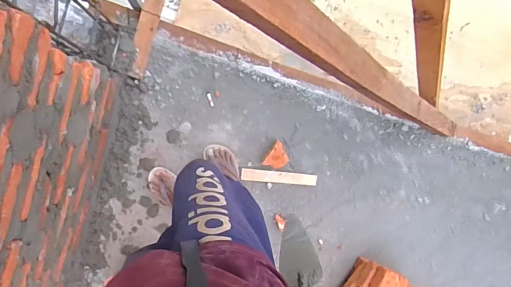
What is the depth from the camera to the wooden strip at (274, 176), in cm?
128.3
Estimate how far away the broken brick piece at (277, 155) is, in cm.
125.1
